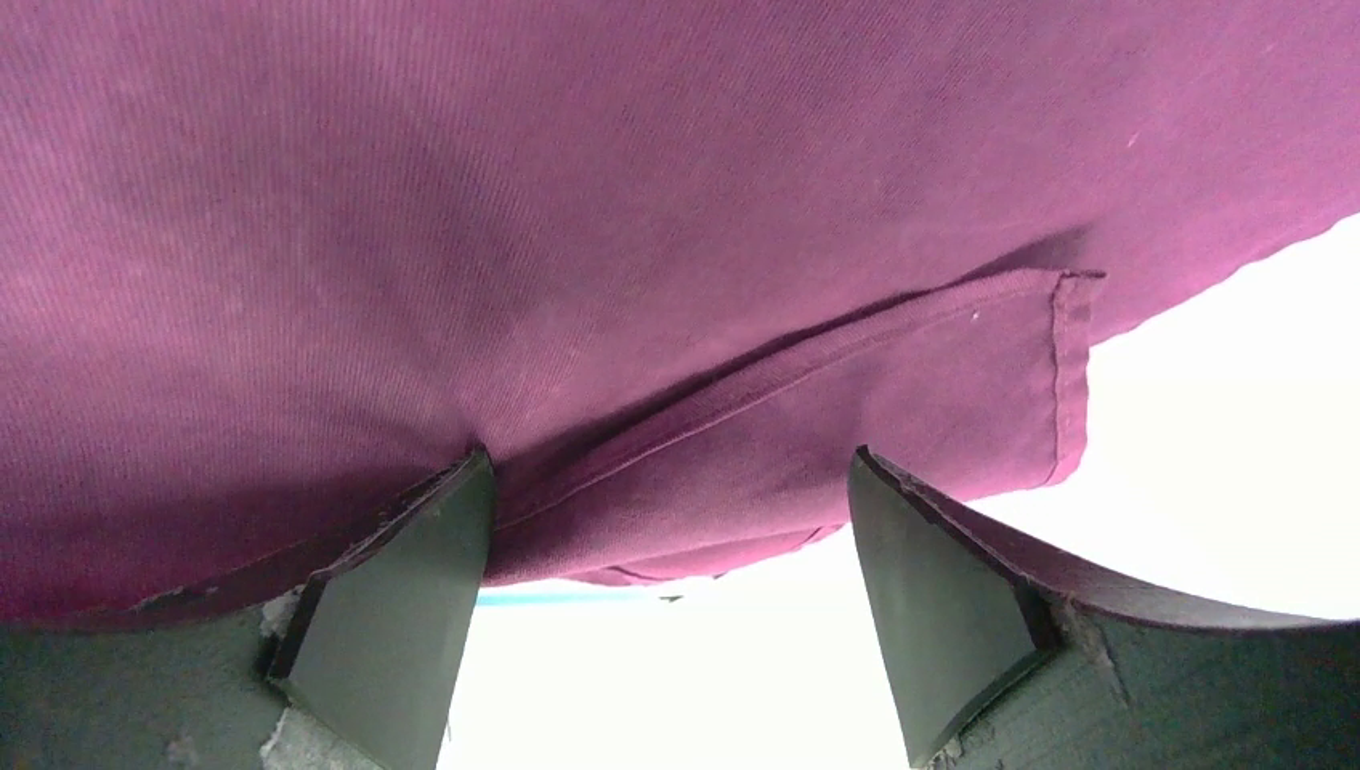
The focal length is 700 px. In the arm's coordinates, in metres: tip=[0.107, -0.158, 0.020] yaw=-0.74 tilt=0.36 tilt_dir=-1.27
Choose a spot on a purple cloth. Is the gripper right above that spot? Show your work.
Purple cloth: at (658, 244)
Spot straight below the gripper: (669, 465)
Error right in the picture ≈ 0.003 m
Error up in the picture ≈ 0.054 m
Picture right, in the arm's axes = (cos(yaw), sin(yaw)) = (cos(-0.74), sin(-0.74)) = (0.738, -0.674)
Picture up, in the arm's axes = (-sin(yaw), cos(yaw)) = (0.674, 0.738)
Move = error right * picture right + error up * picture up = 0.003 * (0.738, -0.674) + 0.054 * (0.674, 0.738) = (0.039, 0.038) m
New position = tip + move = (0.107, -0.158) + (0.039, 0.038) = (0.146, -0.120) m
Length of the move = sqrt(0.039^2 + 0.038^2) = 0.054 m
Lined up (within 0.02 m)? 0.054 >= 0.02, so no
